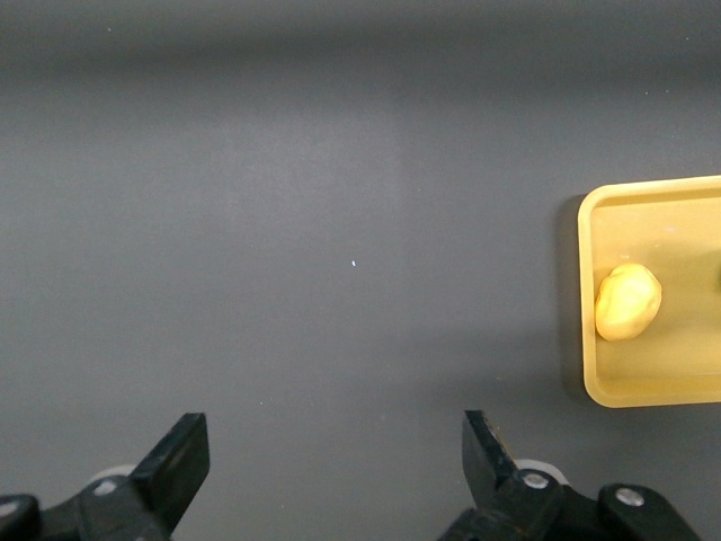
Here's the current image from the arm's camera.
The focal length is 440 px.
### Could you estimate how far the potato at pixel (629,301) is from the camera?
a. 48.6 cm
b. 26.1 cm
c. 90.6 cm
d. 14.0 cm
a

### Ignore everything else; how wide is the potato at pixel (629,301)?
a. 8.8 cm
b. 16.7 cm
a

